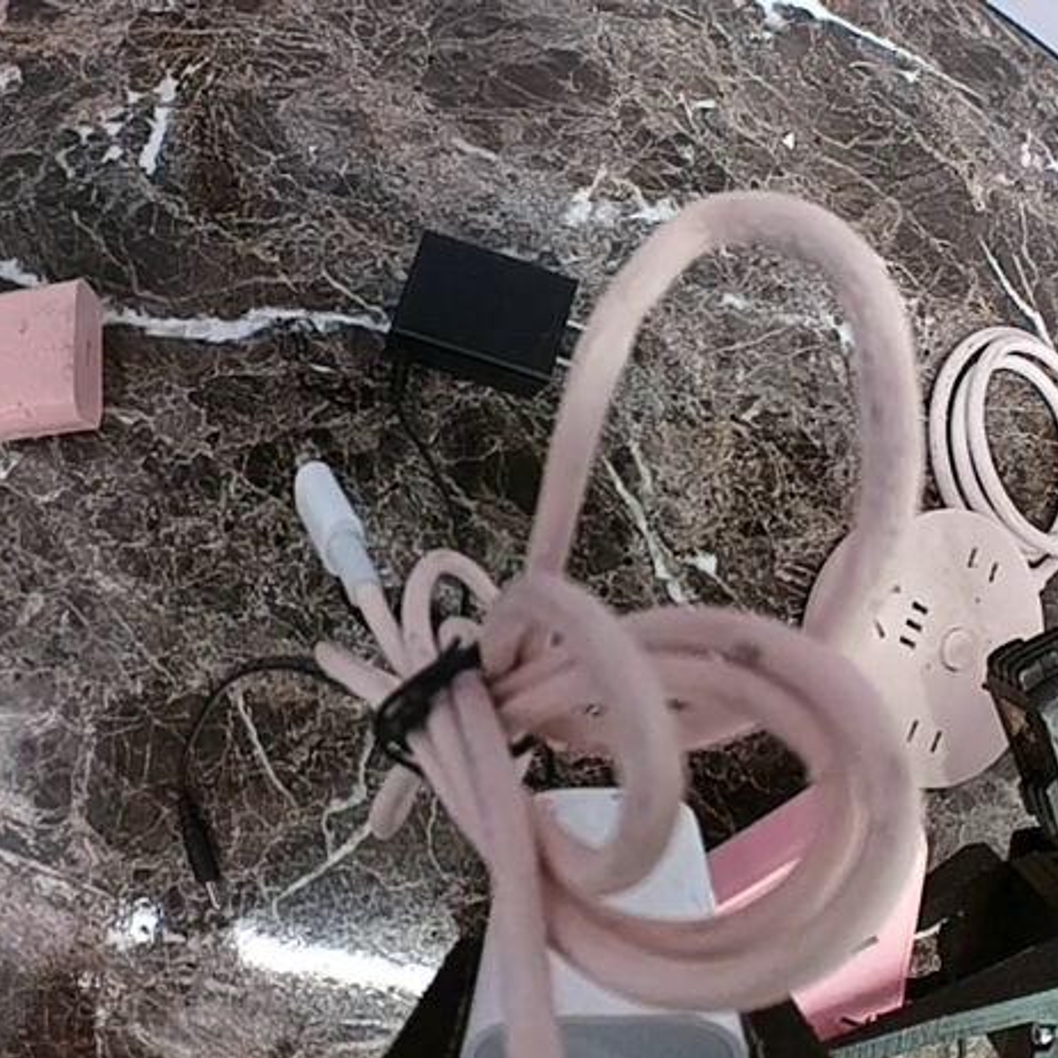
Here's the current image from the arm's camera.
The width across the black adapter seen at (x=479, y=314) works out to 5 cm.
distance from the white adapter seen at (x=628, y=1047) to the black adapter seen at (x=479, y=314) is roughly 19 cm
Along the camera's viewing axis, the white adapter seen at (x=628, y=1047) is 7 cm out.
